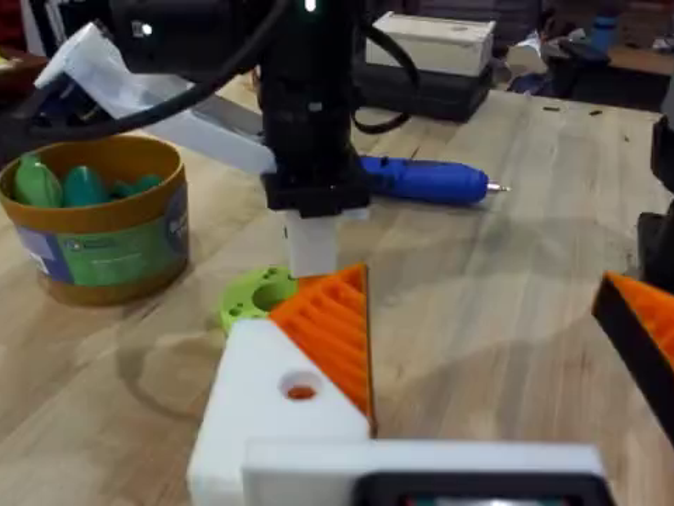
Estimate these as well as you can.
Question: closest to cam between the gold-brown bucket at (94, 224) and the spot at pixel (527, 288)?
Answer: gold-brown bucket at (94, 224)

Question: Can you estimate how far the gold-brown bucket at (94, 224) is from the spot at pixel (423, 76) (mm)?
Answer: 574

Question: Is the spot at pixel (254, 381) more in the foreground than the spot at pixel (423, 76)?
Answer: yes

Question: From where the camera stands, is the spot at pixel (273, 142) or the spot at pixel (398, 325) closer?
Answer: spot at pixel (273, 142)

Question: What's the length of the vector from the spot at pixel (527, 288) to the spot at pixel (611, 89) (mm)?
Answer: 1416

